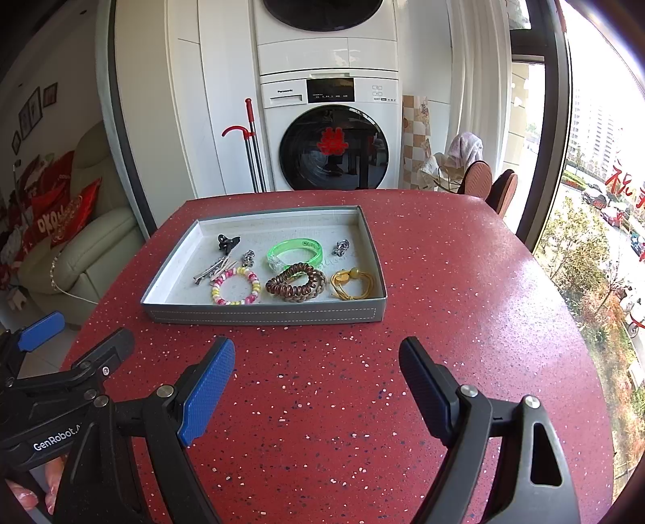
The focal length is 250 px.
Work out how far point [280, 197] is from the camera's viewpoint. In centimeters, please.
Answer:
53.1 centimeters
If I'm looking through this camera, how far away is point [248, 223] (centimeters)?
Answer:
41.3 centimeters
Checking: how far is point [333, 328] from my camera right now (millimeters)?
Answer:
259 millimeters
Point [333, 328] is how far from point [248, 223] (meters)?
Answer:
0.252 meters
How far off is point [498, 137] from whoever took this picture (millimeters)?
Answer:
663 millimeters
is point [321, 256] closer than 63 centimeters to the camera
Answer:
Yes
